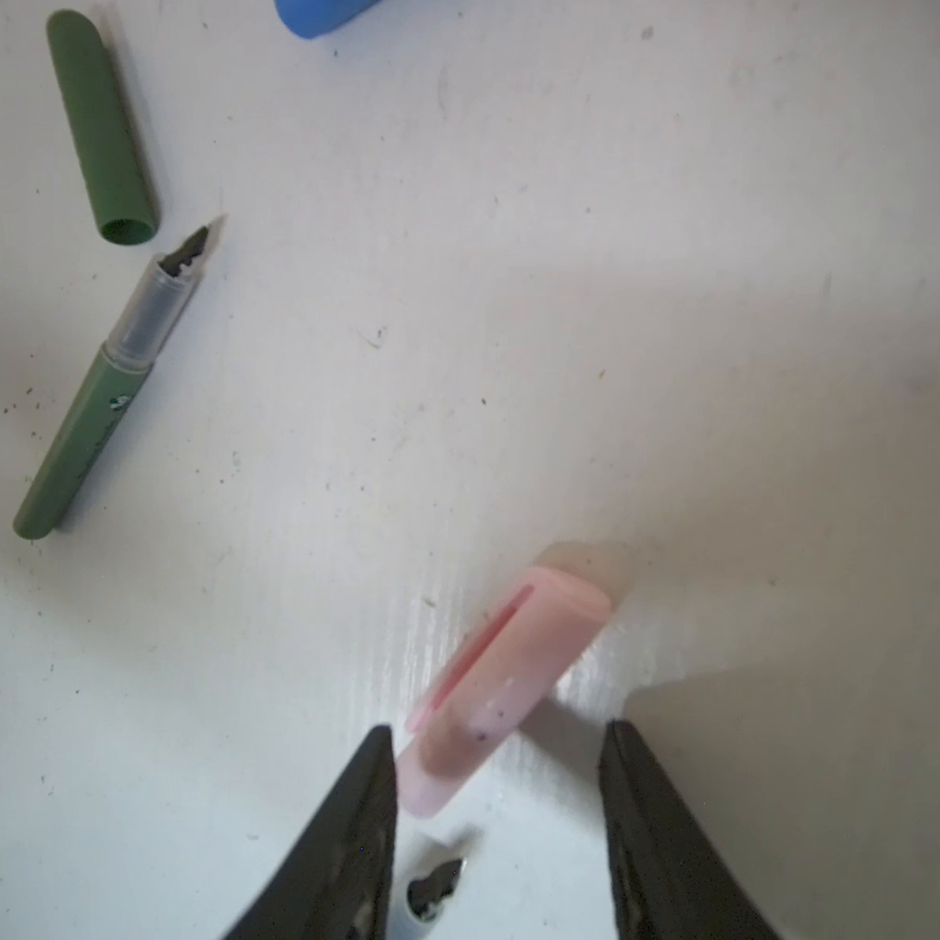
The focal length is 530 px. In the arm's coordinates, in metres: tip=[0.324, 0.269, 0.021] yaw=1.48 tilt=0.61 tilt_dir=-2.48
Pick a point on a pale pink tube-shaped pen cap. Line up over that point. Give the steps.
Pale pink tube-shaped pen cap: pixel (512, 673)
Spot straight below the gripper: (502, 746)
Error right in the image ~ 0.002 m
Error up in the image ~ 0.014 m
Image right, in the arm's axes = (cos(yaw), sin(yaw)) = (cos(1.48), sin(1.48)) = (0.091, 0.996)
Image up, in the arm's axes = (-sin(yaw), cos(yaw)) = (-0.996, 0.091)
Move = error right * image right + error up * image up = 0.002 * (0.091, 0.996) + 0.014 * (-0.996, 0.091) = (-0.014, 0.003) m
Target = tip + move = (0.324, 0.269) + (-0.014, 0.003) = (0.310, 0.272) m
Distance to move = sqrt((-0.014)**2 + 0.003**2) = 0.014 m
Lined up before moving (within 0.02 m)? 0.014 < 0.02, so yes
